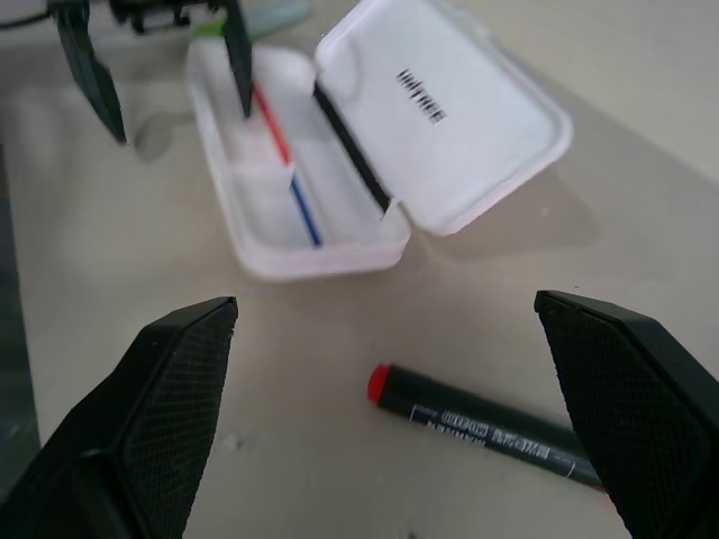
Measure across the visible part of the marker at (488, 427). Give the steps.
Physical span ≈ 1.9 cm
Opposite edges: (482, 445), (497, 403)
Span in pixels = √((497 − 482)² + (445 − 403)²) = 45 px
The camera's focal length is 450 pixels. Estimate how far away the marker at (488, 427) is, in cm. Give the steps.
Distance from the camera = focal length × physical span / span in pixels = 450 × 1.9 / 45 = 19.0 cm
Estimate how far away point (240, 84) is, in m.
0.275
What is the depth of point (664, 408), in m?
0.061
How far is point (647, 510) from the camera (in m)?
0.065
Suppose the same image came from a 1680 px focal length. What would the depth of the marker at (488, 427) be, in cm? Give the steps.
Distance from the camera = focal length × physical span / span in pixels = 1680 × 1.9 / 45 = 70.9 cm
